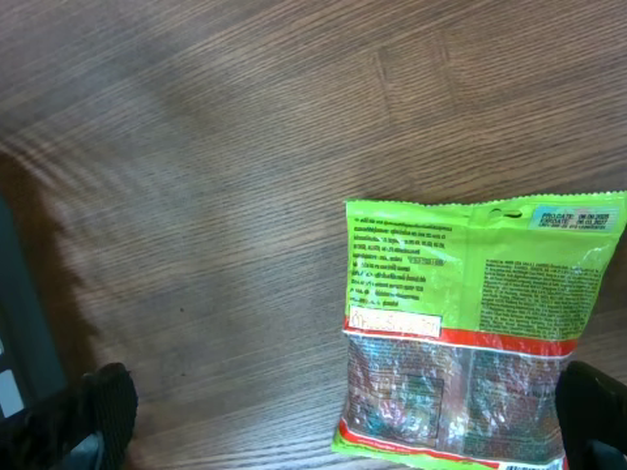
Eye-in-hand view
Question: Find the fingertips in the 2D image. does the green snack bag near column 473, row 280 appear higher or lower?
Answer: higher

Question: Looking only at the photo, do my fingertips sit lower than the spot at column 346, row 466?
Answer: no

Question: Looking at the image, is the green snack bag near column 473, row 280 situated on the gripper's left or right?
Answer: right

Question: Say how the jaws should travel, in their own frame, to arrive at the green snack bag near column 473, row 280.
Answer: 2.6 inches right; 1.8 inches down; 4.6 inches forward

